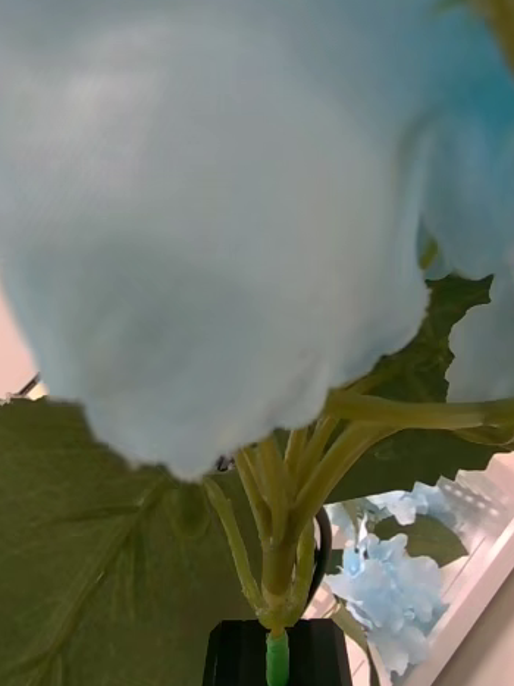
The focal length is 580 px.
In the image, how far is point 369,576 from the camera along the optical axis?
1.537ft

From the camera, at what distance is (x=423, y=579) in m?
0.50

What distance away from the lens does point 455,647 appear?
481 millimetres

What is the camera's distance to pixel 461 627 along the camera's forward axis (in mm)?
482

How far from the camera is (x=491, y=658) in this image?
0.47 m

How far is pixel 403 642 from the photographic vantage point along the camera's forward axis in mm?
463

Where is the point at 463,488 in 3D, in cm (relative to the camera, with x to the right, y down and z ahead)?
(21.8, 15.4, 60.2)

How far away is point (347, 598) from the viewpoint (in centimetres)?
46.4

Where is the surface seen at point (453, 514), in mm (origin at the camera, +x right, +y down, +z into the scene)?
(208, 183, 605)

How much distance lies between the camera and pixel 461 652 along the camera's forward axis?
50.1 centimetres

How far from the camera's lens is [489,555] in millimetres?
492
